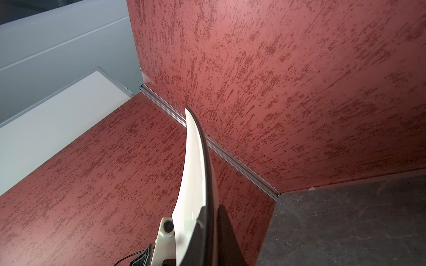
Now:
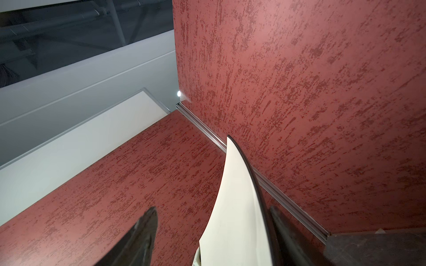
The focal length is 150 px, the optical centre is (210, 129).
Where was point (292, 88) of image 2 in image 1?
[251, 80]
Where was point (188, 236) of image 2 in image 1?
[163, 215]
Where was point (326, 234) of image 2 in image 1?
[277, 193]
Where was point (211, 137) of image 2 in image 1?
[180, 120]
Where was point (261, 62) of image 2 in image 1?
[223, 52]
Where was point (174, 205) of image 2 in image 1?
[147, 190]
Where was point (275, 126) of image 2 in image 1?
[238, 111]
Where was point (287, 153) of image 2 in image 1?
[248, 134]
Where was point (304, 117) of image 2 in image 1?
[261, 105]
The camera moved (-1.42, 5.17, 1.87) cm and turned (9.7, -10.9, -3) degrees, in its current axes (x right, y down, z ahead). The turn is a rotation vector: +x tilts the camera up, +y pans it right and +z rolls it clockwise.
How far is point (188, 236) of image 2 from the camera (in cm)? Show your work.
In image 1: (163, 215)
Lens distortion: small, but non-square pixels can throw off triangulation
Depth ≈ 58.8 cm
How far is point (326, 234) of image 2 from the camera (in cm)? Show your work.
In image 1: (277, 193)
Lens distortion: small, but non-square pixels can throw off triangulation
Depth ≈ 62.3 cm
